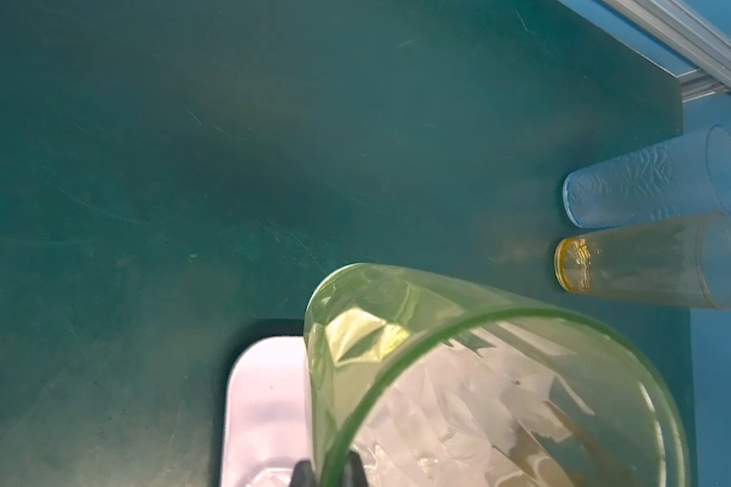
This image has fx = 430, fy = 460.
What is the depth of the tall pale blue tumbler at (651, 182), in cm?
40.1
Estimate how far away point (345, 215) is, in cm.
35.9
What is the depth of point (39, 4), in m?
0.265
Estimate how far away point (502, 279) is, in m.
0.446
